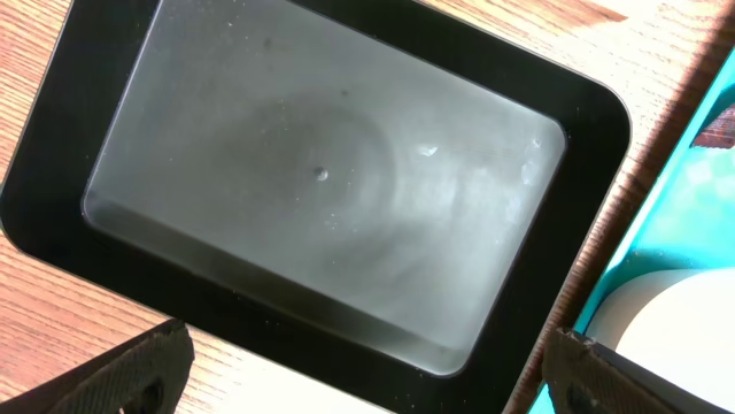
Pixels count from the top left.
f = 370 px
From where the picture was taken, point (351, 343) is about 0.225 m away.
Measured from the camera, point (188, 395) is 0.233 m away.
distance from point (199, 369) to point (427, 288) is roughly 0.151 m
